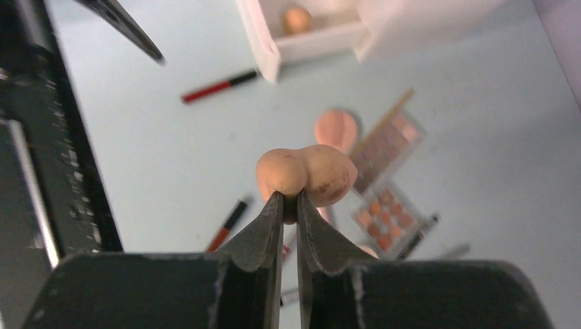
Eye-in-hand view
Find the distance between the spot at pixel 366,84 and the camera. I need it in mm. 423 mm, roughly.
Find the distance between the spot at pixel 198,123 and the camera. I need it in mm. 386 mm, roughly.
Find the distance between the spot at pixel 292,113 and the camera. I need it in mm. 404 mm, roughly.
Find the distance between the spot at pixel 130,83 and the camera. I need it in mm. 381 mm, roughly.
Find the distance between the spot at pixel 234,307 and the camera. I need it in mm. 37 mm, roughly.
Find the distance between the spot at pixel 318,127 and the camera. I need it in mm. 399 mm, roughly.
